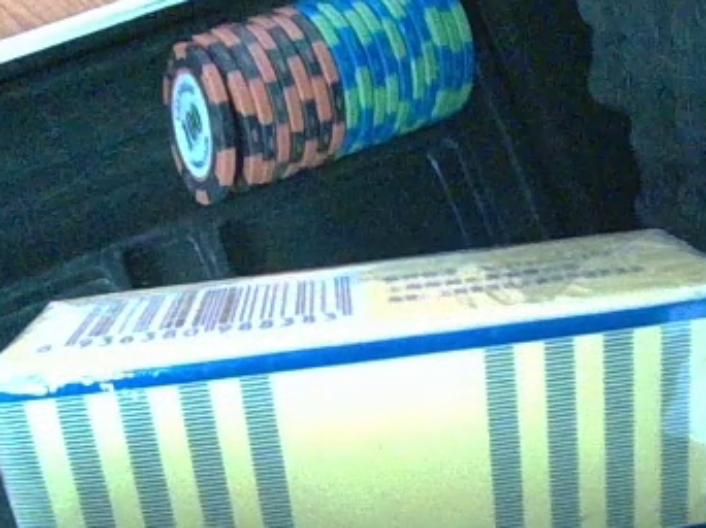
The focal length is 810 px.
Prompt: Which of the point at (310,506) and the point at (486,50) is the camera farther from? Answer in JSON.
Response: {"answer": "point at (486,50)"}

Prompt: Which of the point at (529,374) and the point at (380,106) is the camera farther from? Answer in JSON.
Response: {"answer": "point at (380,106)"}

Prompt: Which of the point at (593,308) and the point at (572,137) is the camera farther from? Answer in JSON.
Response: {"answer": "point at (572,137)"}

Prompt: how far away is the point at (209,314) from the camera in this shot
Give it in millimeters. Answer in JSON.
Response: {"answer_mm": 74}

